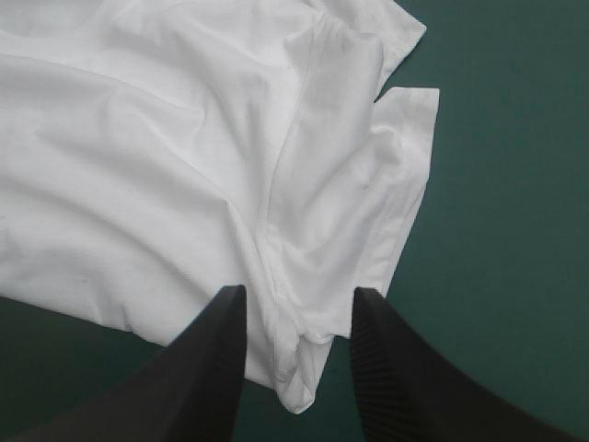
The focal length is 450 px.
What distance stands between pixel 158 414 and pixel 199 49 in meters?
0.32

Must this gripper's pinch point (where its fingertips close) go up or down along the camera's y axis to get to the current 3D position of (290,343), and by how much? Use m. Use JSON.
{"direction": "down", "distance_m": 0.060}

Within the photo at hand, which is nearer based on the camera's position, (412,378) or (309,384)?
(412,378)

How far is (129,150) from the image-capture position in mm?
345

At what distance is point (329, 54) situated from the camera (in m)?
0.34

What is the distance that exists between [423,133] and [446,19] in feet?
0.28

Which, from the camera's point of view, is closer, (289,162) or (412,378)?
(412,378)

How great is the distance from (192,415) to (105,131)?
12.67 inches

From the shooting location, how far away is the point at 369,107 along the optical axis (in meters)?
0.33

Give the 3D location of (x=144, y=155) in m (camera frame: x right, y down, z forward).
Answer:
(-0.112, -0.034, 0.344)

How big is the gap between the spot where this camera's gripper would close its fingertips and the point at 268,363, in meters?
0.20

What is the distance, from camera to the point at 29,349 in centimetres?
34.3

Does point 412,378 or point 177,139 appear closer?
point 412,378

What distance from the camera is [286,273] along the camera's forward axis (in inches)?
12.59

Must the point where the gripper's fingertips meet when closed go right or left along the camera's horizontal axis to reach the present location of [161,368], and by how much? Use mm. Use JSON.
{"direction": "left", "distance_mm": 24}

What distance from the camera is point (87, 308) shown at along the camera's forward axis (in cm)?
33.6

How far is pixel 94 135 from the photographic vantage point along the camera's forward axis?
349 mm

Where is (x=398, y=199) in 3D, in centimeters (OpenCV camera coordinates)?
(7.5, 0.0, 32.1)

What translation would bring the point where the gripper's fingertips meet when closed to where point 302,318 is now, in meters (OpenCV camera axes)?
(0.005, 0.049, 0.188)

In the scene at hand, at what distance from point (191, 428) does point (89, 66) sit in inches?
13.94

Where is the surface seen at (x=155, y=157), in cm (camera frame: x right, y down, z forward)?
(-10.3, -3.2, 34.3)

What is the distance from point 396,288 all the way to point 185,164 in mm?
178

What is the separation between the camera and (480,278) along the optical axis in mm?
312

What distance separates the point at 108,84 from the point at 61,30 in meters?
0.07

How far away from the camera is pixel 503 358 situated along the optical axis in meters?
0.30
